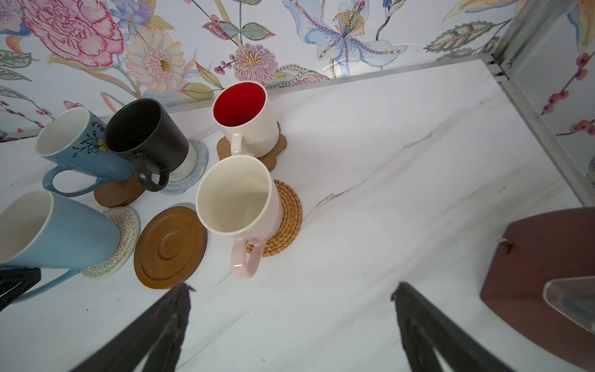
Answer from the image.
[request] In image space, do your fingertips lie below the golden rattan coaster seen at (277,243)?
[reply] Yes.
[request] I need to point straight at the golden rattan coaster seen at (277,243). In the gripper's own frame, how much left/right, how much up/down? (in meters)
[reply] The gripper should go 0.020m left and 0.112m down.
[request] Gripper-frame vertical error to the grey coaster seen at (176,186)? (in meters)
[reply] Move 0.082m down.
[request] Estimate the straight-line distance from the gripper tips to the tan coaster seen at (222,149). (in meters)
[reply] That's about 0.318m.
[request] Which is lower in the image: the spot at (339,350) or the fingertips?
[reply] The spot at (339,350) is lower in the image.
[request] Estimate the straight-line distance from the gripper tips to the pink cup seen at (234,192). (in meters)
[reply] That's about 0.188m.
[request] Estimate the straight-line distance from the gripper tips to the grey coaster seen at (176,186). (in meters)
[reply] That's about 0.326m.
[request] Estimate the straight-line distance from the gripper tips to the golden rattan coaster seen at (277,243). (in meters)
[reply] That's about 0.191m.
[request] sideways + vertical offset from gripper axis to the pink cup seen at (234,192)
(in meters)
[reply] It's 0.074m left and 0.046m down.
